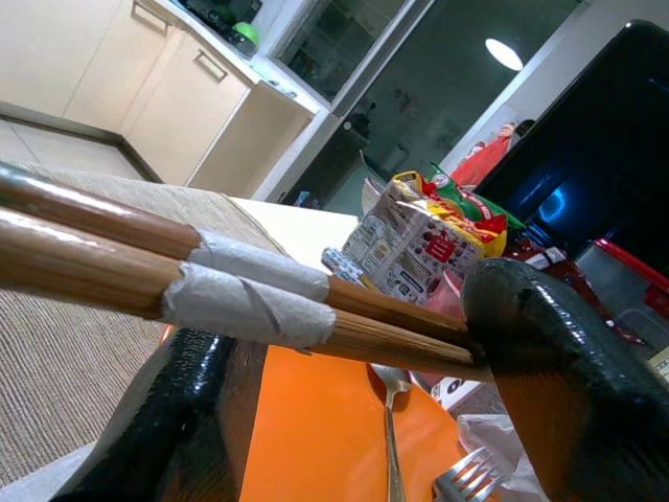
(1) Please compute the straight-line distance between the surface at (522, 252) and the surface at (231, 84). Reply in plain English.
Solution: I get 154.4cm.
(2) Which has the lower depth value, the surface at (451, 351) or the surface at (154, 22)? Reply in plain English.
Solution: The nearer one is the surface at (451, 351).
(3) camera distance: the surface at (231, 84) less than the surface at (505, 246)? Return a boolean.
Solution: False
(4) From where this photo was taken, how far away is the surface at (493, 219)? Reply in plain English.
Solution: 49.5cm.
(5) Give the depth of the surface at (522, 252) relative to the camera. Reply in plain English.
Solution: The depth is 52.4cm.
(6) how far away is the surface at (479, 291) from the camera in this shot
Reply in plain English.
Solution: Around 9.4cm.
